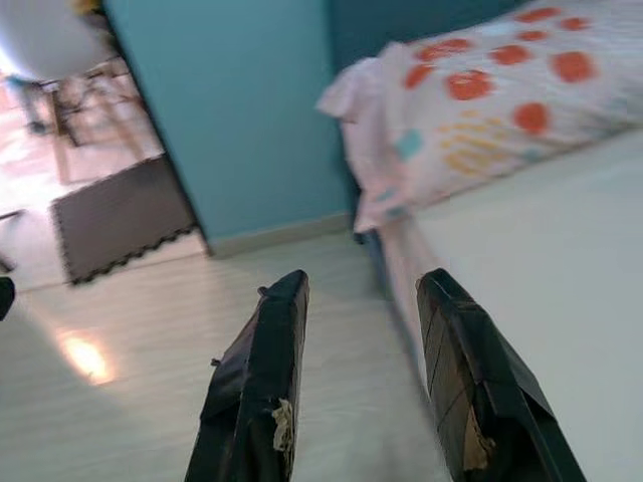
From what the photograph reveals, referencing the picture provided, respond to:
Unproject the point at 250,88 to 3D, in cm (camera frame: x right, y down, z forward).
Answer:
(-16.1, -32.8, 90.9)

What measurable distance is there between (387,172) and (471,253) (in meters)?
0.201

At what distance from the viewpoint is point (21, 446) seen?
870mm

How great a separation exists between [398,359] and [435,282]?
0.849 metres

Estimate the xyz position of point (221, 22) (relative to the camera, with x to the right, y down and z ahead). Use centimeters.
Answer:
(-20.7, -43.5, 82.8)

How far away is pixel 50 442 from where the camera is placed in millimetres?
866

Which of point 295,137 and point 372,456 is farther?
point 295,137

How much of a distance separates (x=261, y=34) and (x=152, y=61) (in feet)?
0.782

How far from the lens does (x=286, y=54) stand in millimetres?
876

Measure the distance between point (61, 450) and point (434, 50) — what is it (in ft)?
3.515

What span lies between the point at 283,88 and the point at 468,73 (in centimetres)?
44.0

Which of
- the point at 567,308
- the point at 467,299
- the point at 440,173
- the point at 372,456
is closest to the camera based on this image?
the point at 467,299

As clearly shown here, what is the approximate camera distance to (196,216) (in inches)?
44.59

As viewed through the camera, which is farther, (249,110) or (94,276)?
(94,276)

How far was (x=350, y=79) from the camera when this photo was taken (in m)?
0.776

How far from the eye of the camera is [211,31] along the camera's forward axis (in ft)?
2.740

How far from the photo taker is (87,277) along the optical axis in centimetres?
124.3

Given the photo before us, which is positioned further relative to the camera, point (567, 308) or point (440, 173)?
point (440, 173)

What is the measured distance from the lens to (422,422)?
802 millimetres

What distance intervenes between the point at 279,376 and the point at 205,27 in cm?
91.5

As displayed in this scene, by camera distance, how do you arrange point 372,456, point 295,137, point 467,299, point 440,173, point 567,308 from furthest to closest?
1. point 295,137
2. point 372,456
3. point 440,173
4. point 567,308
5. point 467,299

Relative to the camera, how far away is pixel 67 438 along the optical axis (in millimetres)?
865

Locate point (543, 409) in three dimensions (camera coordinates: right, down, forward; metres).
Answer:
(0.036, 0.028, 0.066)
